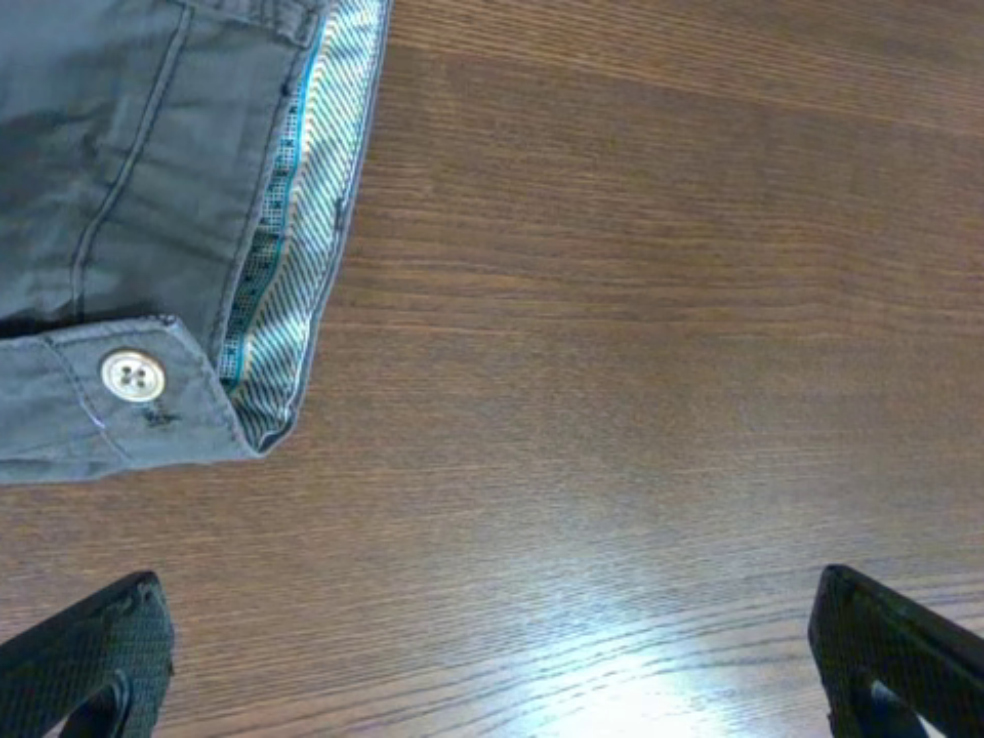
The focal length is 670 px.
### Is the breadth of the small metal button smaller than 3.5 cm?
yes

